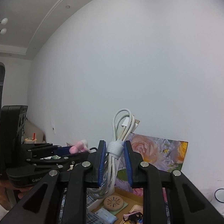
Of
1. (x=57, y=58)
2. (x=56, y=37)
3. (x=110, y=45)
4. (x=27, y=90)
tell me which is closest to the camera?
(x=110, y=45)

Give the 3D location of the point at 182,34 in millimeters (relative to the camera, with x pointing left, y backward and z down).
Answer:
(-333, -337, -374)

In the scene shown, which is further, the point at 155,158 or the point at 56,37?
the point at 56,37

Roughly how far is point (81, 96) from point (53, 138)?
65.2 cm

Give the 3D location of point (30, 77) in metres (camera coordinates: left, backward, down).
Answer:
(1.843, -1.841, -0.801)

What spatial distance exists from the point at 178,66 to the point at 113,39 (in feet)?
1.408

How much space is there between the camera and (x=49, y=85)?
1.093 metres

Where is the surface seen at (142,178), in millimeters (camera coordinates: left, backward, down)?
(-21, -63, 46)

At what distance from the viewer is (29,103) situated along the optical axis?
173.1cm

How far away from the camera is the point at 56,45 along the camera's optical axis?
1056 millimetres

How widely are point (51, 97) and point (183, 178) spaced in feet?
3.995

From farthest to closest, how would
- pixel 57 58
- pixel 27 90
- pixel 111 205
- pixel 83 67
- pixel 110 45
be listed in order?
pixel 27 90, pixel 57 58, pixel 83 67, pixel 110 45, pixel 111 205

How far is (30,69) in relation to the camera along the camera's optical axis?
6.243 ft

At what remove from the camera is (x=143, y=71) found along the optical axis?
0.473 meters

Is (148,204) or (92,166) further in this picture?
(92,166)

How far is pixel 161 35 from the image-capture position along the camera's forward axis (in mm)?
402

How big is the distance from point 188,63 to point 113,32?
1.643ft

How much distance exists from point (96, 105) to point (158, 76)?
38.1 cm

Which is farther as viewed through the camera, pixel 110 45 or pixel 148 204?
pixel 110 45

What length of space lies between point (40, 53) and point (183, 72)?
2.234m

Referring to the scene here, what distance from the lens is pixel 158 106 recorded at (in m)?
0.436

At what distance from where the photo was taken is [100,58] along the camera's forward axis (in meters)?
0.634

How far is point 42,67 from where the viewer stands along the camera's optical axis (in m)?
1.298
